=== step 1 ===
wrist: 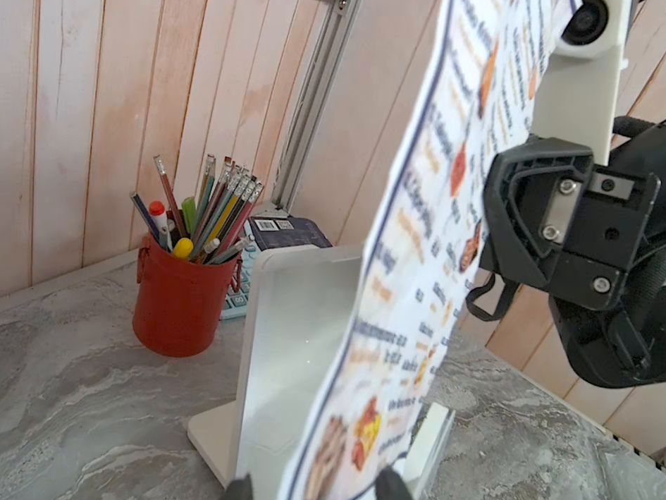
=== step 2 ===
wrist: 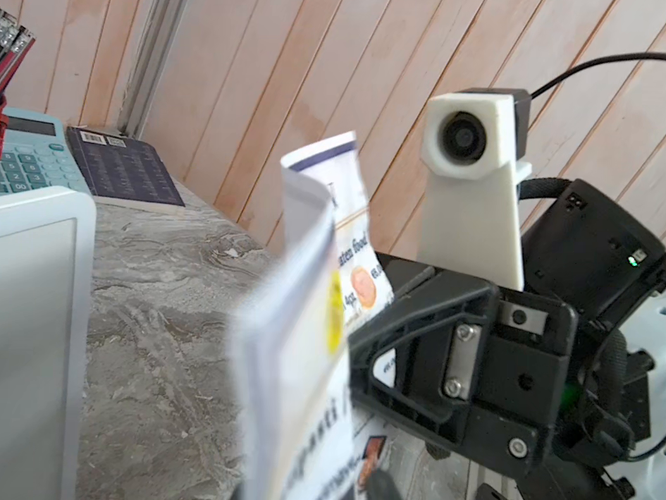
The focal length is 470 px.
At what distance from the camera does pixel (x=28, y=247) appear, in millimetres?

180 millimetres

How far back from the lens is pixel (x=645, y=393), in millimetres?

277 millimetres

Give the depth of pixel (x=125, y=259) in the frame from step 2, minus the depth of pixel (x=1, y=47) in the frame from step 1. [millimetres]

141 millimetres

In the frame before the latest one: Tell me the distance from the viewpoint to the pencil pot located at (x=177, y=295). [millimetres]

458 millimetres

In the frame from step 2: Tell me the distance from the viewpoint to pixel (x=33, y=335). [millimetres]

197 millimetres

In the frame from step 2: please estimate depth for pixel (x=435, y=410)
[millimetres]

195 millimetres

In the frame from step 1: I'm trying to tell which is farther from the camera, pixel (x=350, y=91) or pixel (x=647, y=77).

pixel (x=350, y=91)

